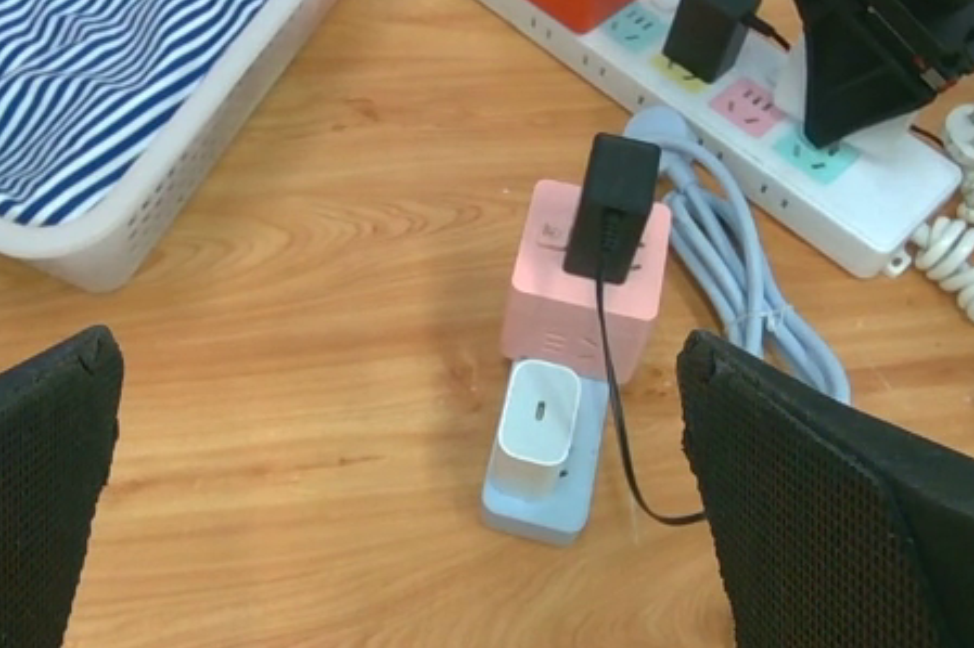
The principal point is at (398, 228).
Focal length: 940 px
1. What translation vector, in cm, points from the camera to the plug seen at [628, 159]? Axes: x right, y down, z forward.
[8.5, -2.6, 34.9]
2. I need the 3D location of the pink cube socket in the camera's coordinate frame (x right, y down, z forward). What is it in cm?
[6.3, 3.8, 38.6]
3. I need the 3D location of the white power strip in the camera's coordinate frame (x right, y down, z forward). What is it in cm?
[22.8, -1.5, 46.9]
